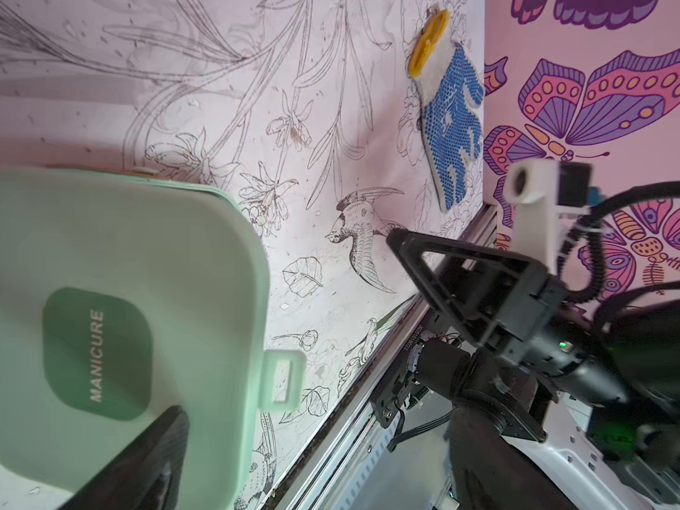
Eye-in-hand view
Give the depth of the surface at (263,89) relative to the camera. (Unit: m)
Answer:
Close to 0.190 m.
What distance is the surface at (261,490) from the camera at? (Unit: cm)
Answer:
The surface at (261,490) sits about 27.1 cm away.
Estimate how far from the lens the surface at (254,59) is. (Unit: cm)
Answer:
That's 18.2 cm.
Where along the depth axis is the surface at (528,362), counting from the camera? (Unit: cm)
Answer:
About 23.5 cm from the camera.
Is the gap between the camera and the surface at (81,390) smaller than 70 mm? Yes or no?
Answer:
No
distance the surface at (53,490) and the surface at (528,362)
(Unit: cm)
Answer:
30.4 cm
